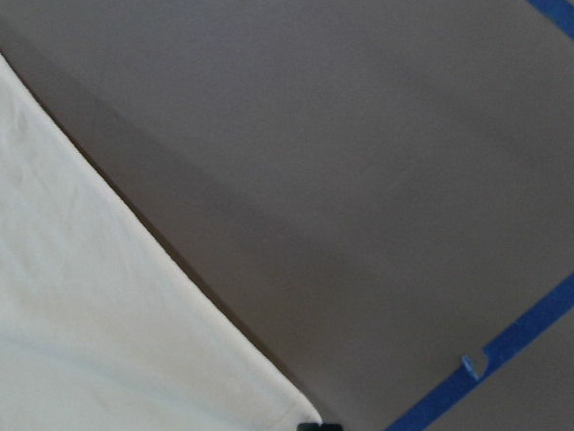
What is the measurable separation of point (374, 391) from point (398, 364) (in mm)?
16

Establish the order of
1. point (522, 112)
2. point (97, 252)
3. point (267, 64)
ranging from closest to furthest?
1. point (522, 112)
2. point (267, 64)
3. point (97, 252)

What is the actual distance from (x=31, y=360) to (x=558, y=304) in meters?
0.26

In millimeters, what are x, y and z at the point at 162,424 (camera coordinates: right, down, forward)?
(-61, 103, 219)

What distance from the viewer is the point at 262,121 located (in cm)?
21.2

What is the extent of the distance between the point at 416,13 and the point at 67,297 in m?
0.22

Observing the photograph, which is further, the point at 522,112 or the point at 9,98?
the point at 9,98

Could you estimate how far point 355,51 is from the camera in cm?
20.2

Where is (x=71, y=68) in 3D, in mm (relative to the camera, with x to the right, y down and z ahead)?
(-116, -79, 236)

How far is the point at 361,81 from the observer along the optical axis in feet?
0.66

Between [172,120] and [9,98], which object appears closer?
[172,120]

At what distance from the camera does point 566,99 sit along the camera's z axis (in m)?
0.18

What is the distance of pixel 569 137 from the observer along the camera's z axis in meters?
0.18

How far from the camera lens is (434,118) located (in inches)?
7.63

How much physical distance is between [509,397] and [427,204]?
0.09 m

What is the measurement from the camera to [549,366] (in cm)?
18.3

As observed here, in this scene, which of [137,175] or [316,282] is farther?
[137,175]

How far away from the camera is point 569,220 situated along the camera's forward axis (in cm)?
18.2

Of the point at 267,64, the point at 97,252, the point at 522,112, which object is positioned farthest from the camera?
the point at 97,252

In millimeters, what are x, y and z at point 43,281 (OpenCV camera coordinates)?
(-131, 36, 239)

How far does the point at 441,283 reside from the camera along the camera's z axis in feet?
0.63

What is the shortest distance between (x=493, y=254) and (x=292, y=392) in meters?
0.10

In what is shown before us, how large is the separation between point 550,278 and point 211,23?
0.630 ft
